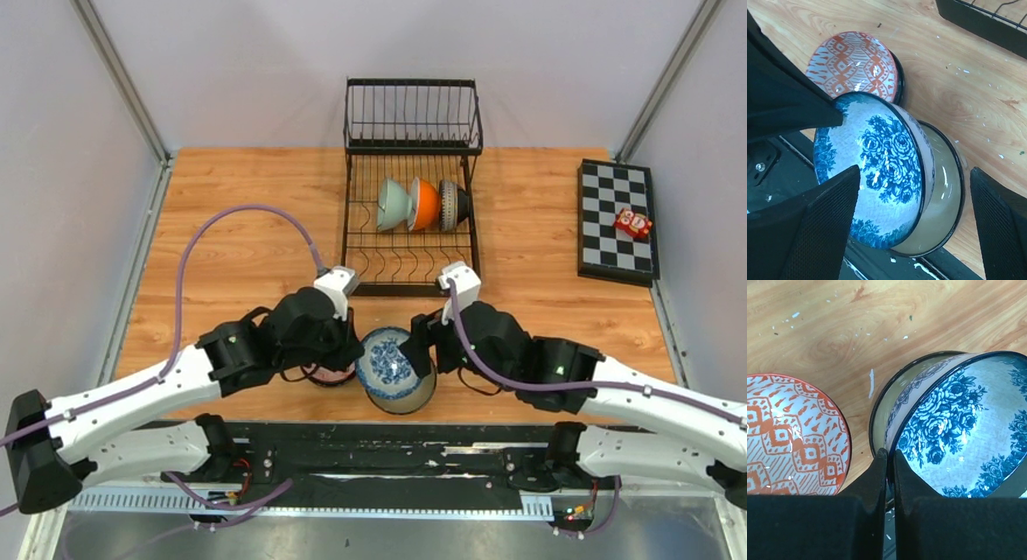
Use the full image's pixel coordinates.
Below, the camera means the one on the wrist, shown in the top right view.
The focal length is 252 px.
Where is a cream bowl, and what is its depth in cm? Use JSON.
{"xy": [944, 186], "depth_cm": 22.5}
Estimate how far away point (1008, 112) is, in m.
0.324
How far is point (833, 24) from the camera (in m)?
0.419
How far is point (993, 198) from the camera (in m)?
0.098
